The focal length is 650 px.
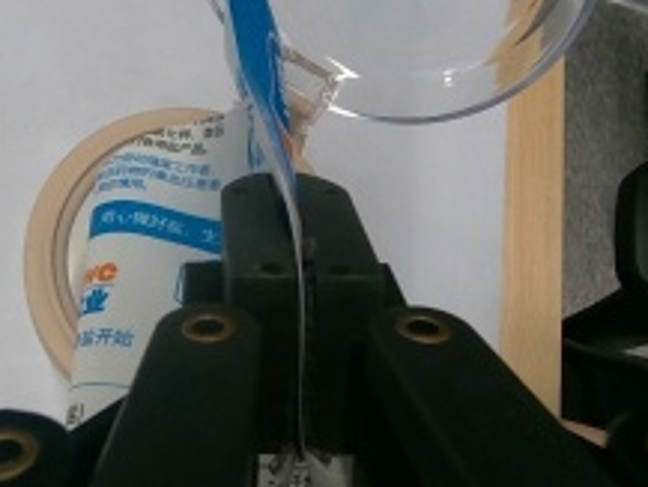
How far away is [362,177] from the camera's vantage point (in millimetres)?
286

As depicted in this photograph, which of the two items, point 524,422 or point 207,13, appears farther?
point 207,13

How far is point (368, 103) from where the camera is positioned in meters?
0.153

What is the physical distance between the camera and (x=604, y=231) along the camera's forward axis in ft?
4.003

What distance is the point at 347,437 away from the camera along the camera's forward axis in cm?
8.8

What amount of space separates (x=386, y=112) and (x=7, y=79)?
0.166m

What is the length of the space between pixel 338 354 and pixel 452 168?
228mm

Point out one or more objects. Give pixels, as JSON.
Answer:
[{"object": "beige tape ring", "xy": [52, 246]}]

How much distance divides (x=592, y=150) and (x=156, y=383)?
1.313 m

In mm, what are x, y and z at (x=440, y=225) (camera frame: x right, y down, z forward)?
(50, -8, 294)

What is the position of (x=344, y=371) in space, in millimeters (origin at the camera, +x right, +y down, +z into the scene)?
(3, 18, 90)

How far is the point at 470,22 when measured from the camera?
13.24 inches

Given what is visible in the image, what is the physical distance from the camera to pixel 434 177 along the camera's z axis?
300 mm

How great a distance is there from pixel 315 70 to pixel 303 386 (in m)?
0.087

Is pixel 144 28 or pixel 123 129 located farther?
pixel 144 28

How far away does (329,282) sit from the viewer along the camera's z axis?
8.8cm

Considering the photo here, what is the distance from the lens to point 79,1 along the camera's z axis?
0.260 m

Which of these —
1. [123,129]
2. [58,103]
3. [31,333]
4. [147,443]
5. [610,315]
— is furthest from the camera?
[610,315]
